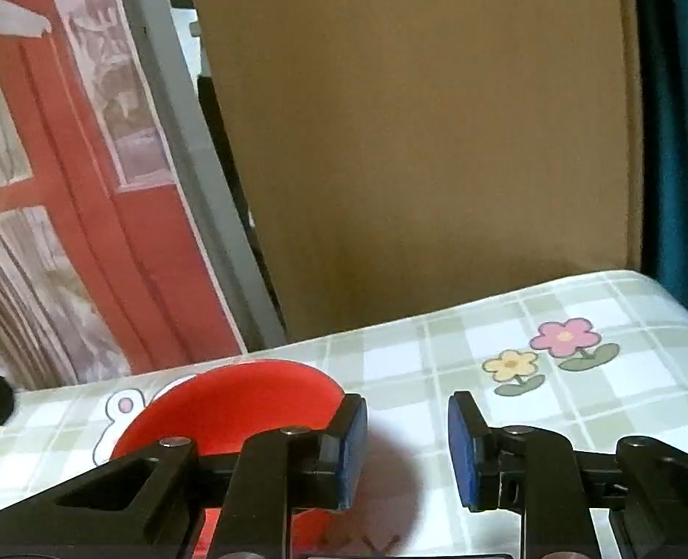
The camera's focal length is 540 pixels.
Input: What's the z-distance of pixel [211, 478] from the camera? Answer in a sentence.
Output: Pixel [211, 478] lies at roughly 8.8 centimetres from the camera.
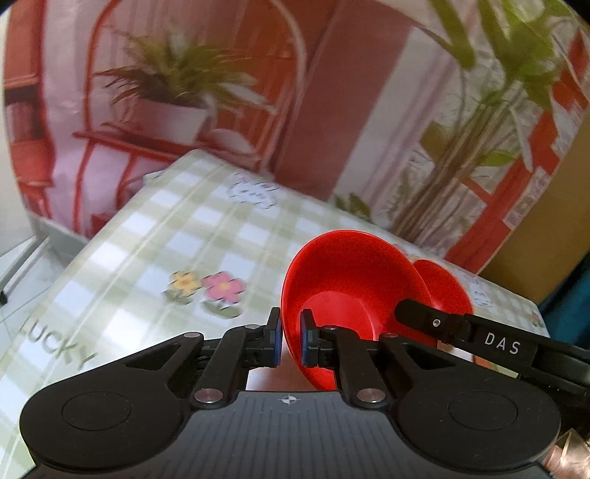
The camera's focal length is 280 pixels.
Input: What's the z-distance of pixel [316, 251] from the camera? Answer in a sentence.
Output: Pixel [316, 251] lies at roughly 17.3 centimetres from the camera.
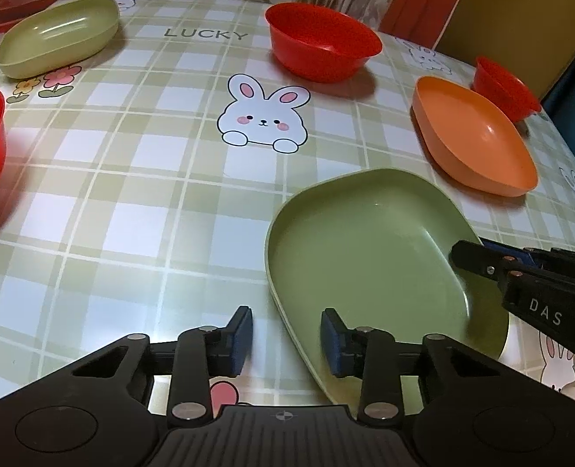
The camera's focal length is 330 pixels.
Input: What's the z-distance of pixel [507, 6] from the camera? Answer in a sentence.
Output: Pixel [507, 6] lies at roughly 38.5 centimetres from the camera.
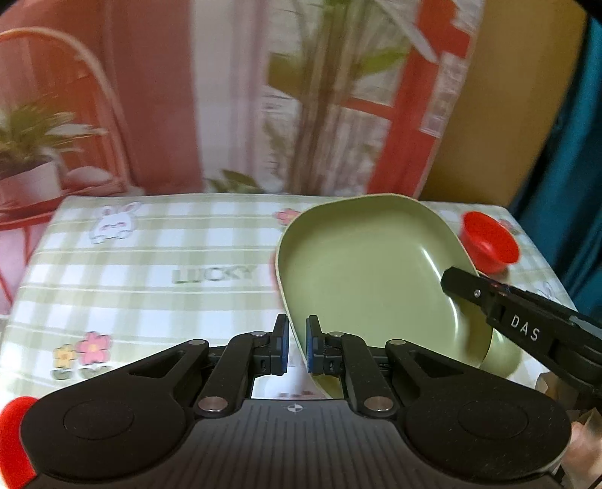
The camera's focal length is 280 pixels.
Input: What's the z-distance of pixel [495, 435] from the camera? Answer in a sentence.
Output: Pixel [495, 435] lies at roughly 3.9 centimetres from the camera.
